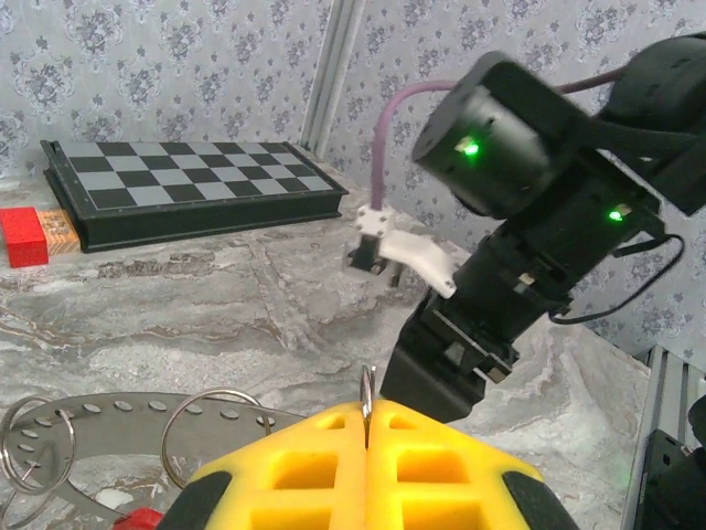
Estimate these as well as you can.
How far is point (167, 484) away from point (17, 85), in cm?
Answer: My estimate is 48 centimeters.
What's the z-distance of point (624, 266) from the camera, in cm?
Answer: 65 centimeters from the camera.
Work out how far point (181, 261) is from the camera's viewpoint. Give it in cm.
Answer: It's roughly 48 centimeters from the lens.
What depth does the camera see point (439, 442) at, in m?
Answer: Point (439, 442) sits about 0.07 meters away.
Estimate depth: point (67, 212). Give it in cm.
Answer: About 47 centimeters.
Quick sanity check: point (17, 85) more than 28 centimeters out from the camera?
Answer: yes
